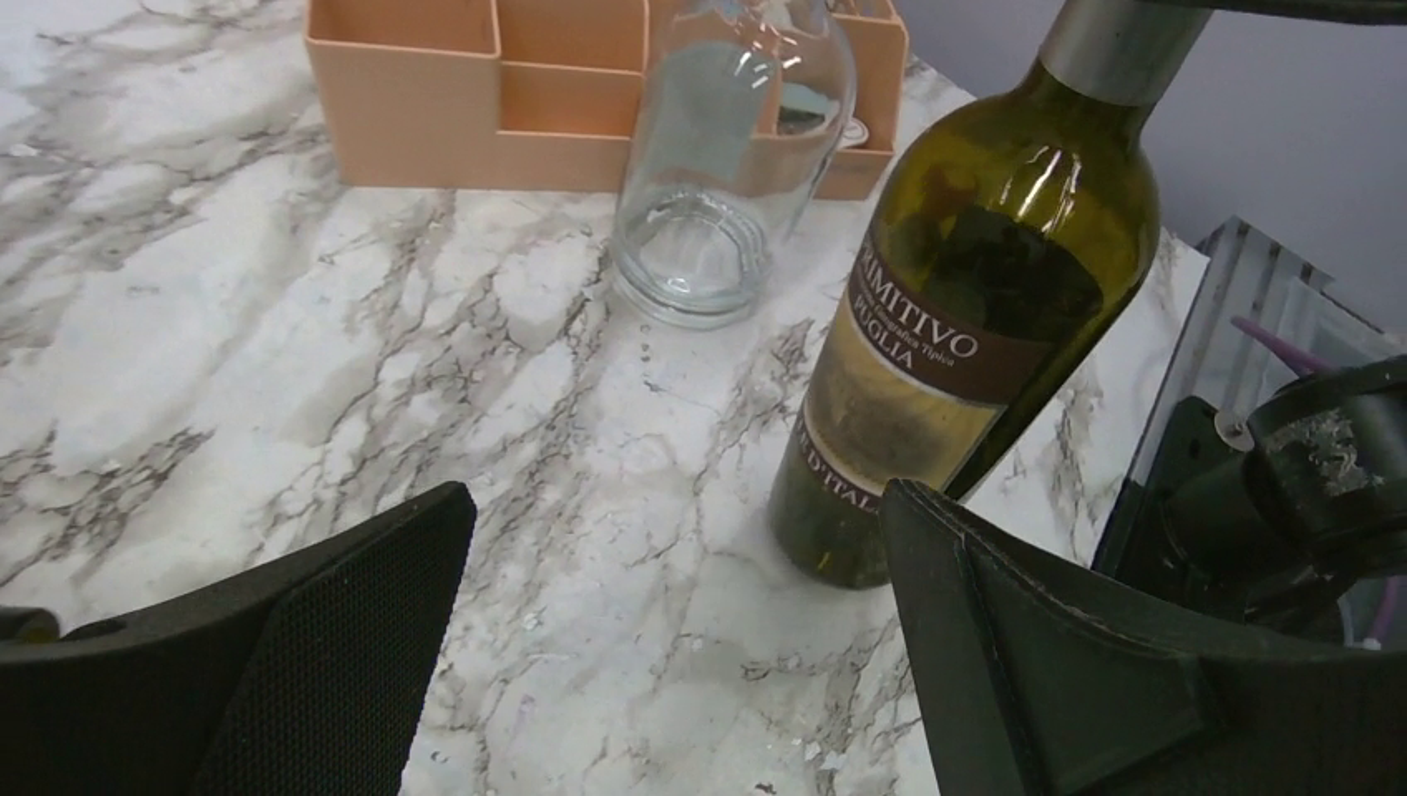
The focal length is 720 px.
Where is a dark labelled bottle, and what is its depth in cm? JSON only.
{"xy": [1009, 244], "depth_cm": 17.7}
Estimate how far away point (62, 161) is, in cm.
35.4
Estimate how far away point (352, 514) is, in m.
0.311
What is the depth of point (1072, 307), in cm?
18.3
